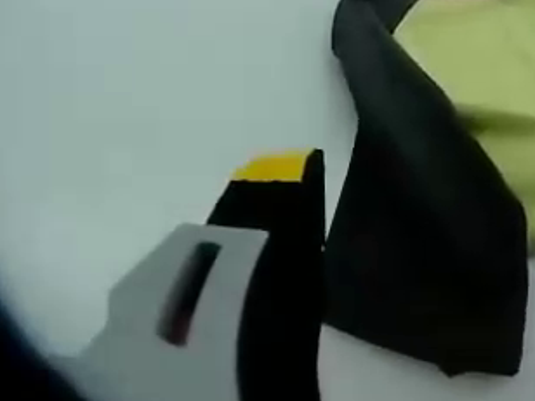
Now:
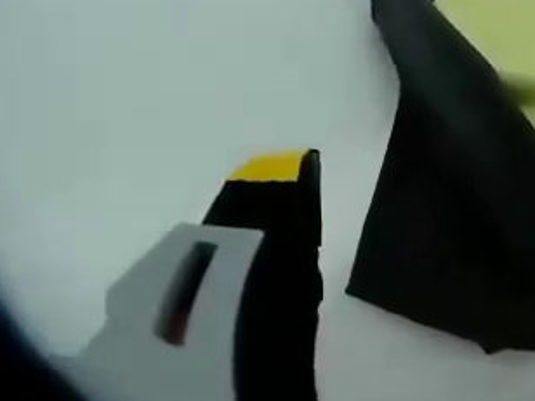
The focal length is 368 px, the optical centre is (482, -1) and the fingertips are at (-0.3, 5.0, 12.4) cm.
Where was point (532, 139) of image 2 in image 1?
[487, 168]
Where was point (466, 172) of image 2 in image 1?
[421, 199]
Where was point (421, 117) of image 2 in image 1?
[379, 145]
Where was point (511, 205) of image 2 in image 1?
[465, 231]
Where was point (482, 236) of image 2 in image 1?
[437, 261]
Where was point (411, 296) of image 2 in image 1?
[371, 318]
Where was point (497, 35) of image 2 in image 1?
[454, 66]
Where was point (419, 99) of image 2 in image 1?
[377, 128]
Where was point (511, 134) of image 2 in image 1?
[466, 162]
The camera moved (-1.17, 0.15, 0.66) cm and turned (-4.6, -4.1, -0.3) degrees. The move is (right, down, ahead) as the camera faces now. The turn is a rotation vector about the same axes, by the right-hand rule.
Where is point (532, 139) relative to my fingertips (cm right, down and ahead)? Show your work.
Same point in image 1: (487, 168)
Lens distortion: too large to triangulate
Estimated depth ~ 18.9 cm
Right of the camera ~ 2.7 cm
Down from the camera ~ 7.6 cm
From the fingertips = (right, down, depth) - fingertips = (2.7, 7.6, 18.9) - (-0.3, 5.0, 12.4) = (3.0, 2.6, 6.5) cm
Between the fingers? no
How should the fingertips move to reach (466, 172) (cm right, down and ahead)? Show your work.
Same point in image 1: (421, 199)
Lens distortion: too large to triangulate
Estimated depth ~ 17.3 cm
Right of the camera ~ -0.8 cm
Down from the camera ~ 8.8 cm
From the fingertips = (right, down, depth) - fingertips = (-0.8, 8.8, 17.3) - (-0.3, 5.0, 12.4) = (-0.5, 3.8, 4.9) cm
Between the fingers? no
